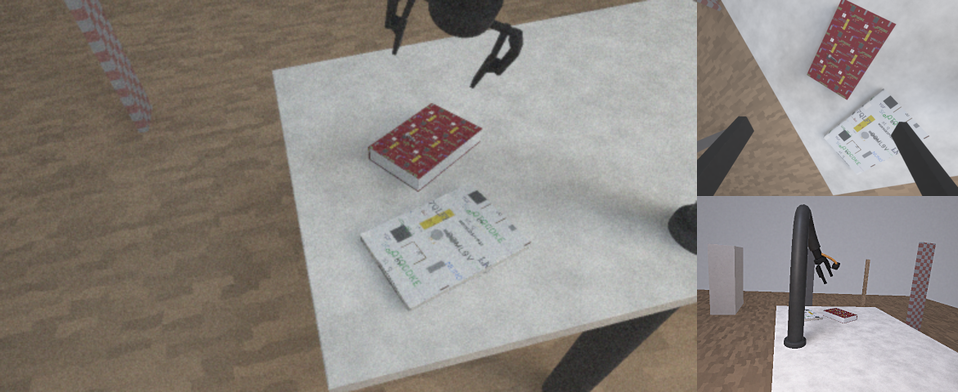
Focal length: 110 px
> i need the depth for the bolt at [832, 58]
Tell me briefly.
It's roughly 25.9 cm from the lens.
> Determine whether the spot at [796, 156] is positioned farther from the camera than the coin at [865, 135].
Yes.
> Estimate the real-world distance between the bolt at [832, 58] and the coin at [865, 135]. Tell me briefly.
That's roughly 20.9 cm.
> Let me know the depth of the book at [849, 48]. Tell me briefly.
25.0 cm from the camera.
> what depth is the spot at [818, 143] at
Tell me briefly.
36.5 cm, roughly.
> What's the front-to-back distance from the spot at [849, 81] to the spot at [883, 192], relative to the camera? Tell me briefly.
It's 87.8 cm farther away.
